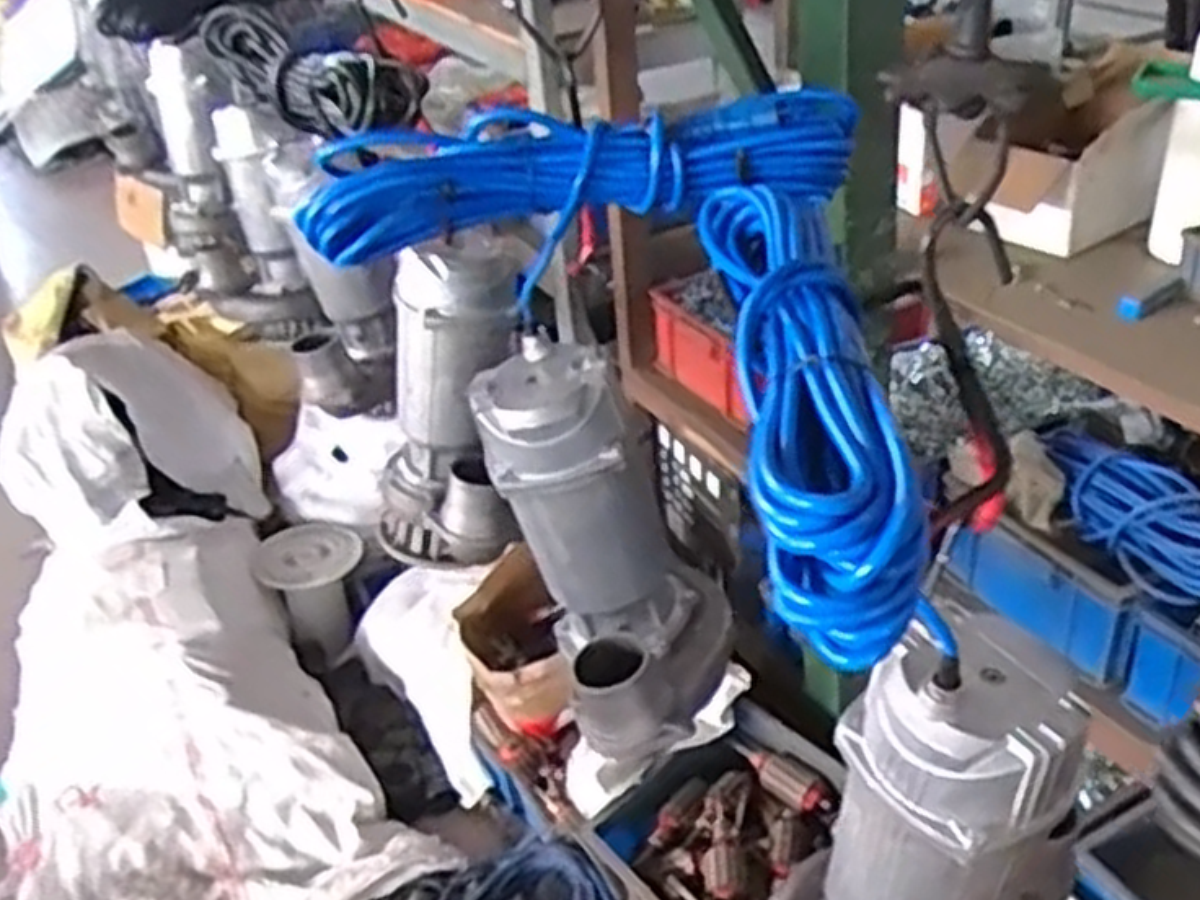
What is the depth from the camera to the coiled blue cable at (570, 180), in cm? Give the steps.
Edge pixels: (306, 202), (854, 138)
Real size parallel to the image plane ≈ 37.3 cm
Apparent size = √((854 − 306)² + (202 − 138)²) = 552 px
Focal length ≈ 1150 px
Depth = focal length × real size / apparent size = 1150 × 37.3 / 552 = 77.7 cm
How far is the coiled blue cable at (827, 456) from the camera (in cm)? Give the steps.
Edge pixels: (768, 185), (865, 671)
Real size parallel to the image plane ≈ 24.8 cm
Apparent size = √((865 − 768)² + (671 − 185)²) = 496 px
Depth = focal length × real size / apparent size = 1150 × 24.8 / 496 = 57.5 cm
